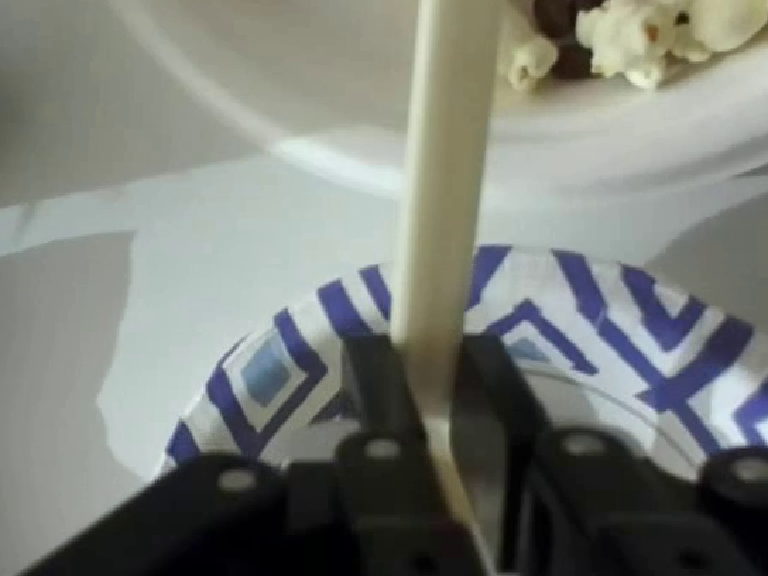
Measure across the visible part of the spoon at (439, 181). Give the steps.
Real size ≈ 1.2 cm
Edge pixels: (403, 179), (482, 185)
Size in pixels = sqrt((482 - 403)^2 + (185 - 179)^2) = 79 px
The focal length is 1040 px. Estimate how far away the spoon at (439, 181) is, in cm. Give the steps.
Depth = focal length * real size / size in pixels = 1040 * 1.2 / 79 = 15.8 cm
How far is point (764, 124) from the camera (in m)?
0.202
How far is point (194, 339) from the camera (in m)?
0.257
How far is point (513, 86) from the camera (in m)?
0.231
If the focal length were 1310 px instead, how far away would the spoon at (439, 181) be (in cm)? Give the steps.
Depth = focal length * real size / size in pixels = 1310 * 1.2 / 79 = 19.9 cm
